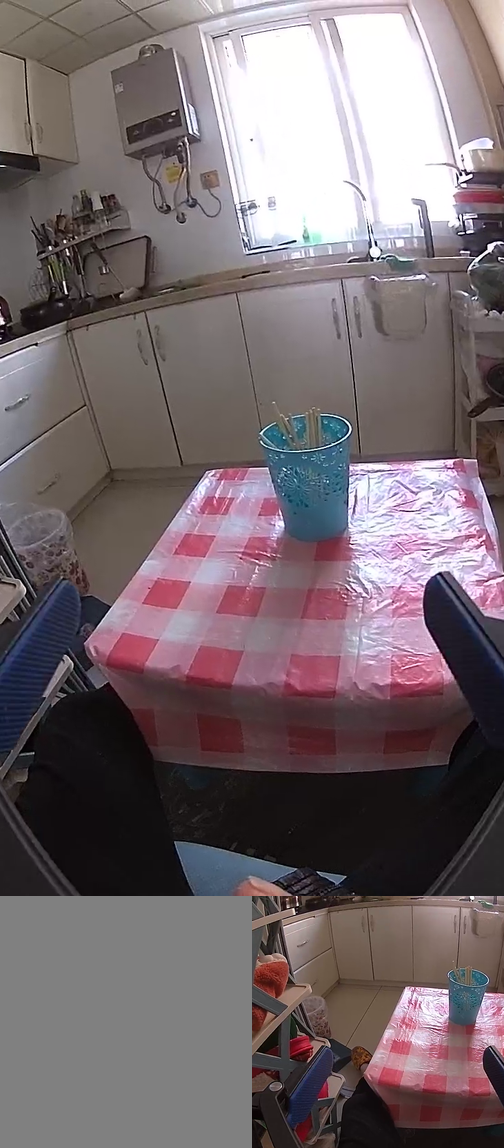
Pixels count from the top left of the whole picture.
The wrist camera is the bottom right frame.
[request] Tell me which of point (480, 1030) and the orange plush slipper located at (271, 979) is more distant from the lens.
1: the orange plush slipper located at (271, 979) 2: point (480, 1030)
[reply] 2
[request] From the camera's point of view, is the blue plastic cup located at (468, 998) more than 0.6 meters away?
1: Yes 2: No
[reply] 2
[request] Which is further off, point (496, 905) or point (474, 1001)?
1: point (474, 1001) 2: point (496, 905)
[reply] 2
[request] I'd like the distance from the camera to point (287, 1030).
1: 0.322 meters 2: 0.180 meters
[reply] 1
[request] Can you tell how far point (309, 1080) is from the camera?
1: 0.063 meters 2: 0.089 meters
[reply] 2
